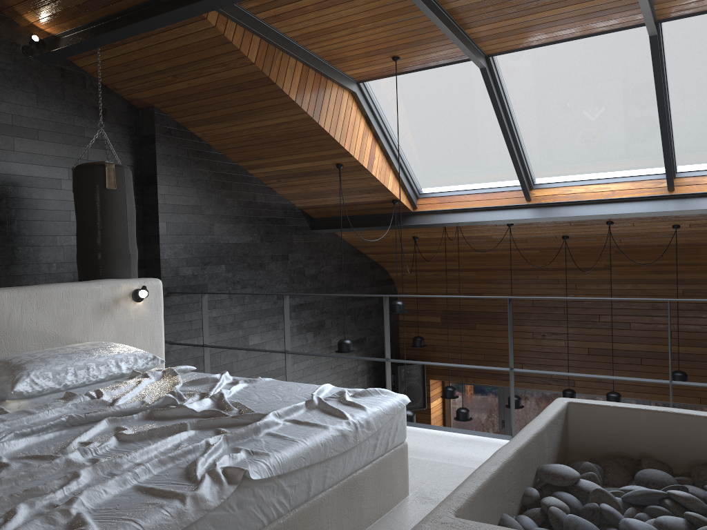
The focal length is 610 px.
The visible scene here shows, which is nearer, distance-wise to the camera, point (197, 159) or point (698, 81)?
point (698, 81)

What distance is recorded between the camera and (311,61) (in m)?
5.30

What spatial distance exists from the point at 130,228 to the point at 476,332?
5.69 metres

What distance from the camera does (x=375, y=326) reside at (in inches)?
353

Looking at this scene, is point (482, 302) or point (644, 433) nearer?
point (644, 433)

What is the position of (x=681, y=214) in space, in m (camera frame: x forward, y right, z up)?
(5.57, 2.99, 0.44)

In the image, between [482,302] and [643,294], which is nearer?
[643,294]

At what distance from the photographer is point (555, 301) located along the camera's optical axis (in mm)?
8317

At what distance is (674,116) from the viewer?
524cm

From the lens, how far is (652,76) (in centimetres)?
501

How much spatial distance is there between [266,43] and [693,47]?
130 inches

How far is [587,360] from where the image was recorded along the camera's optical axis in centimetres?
813

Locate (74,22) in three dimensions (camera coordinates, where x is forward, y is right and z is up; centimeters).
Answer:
(459, -209, 181)

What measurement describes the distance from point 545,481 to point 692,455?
2.21 feet

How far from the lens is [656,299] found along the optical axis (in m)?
3.53

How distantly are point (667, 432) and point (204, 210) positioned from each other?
4.76m

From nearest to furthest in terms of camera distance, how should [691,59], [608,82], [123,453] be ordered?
1. [123,453]
2. [691,59]
3. [608,82]

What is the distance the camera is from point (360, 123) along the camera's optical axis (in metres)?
6.03

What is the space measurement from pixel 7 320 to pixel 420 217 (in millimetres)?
4647

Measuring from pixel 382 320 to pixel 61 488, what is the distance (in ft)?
25.1

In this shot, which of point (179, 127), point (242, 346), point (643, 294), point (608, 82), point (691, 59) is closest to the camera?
point (691, 59)

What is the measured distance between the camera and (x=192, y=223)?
5975mm

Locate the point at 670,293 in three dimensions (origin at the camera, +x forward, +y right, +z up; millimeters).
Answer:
(7554, 3914, -369)
